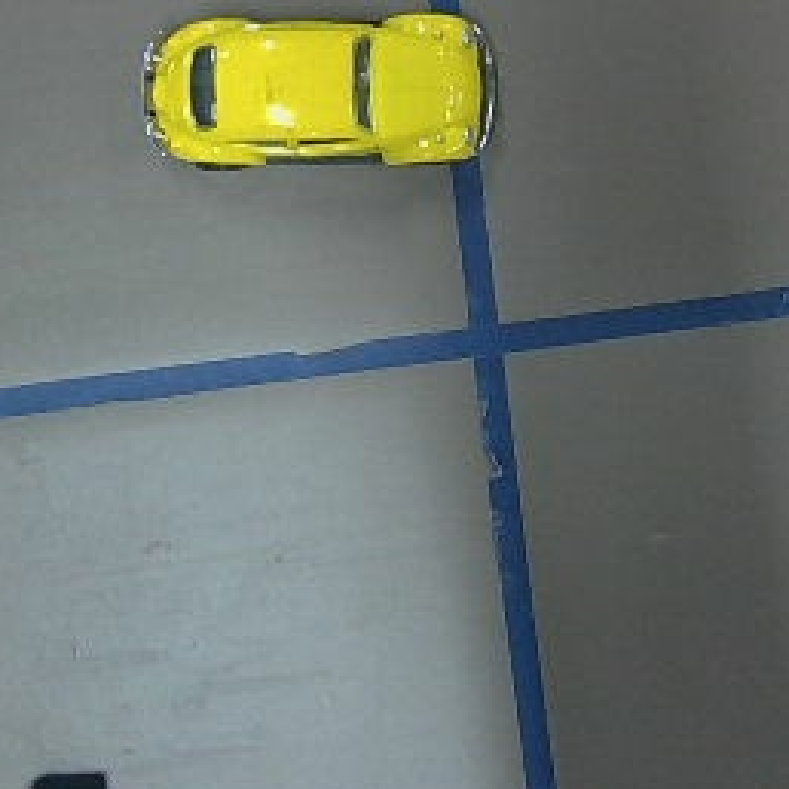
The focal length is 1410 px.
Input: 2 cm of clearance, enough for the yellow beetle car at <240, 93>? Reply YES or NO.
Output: NO
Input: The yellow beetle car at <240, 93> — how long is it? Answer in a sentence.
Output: Measured end to end, the yellow beetle car at <240, 93> is approximately 11.4 cm.
